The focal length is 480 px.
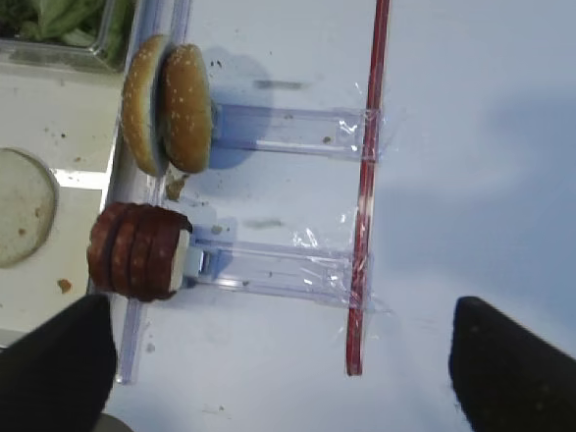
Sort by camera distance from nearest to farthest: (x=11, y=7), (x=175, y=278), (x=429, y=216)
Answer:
(x=175, y=278)
(x=429, y=216)
(x=11, y=7)

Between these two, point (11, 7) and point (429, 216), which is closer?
point (429, 216)

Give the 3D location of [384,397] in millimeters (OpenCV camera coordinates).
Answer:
(67, 125, 339)

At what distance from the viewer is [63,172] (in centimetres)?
38.9

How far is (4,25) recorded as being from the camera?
1.257 ft

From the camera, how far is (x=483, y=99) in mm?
359

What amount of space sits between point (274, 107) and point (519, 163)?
18.7 centimetres

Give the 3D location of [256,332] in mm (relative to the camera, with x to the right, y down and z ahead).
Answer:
(-23, 85, 355)

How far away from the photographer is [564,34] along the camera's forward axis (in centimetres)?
35.8

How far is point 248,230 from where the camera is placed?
366mm

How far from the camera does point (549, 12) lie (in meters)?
0.362

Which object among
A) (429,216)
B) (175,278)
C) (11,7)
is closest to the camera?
(175,278)

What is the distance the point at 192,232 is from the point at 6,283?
0.510 feet

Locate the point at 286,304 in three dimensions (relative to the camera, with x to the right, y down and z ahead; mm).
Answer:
(-1, 65, 355)

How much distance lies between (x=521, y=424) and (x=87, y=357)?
8.8cm

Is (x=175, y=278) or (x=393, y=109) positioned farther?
(x=393, y=109)

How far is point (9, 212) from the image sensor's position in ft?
1.228

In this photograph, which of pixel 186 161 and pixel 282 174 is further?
pixel 282 174

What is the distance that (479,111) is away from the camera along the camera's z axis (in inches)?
14.09

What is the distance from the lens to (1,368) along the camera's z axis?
83 millimetres

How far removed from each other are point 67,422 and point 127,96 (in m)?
0.233

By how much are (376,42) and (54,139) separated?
27.3cm

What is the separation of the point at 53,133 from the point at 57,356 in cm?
35.0
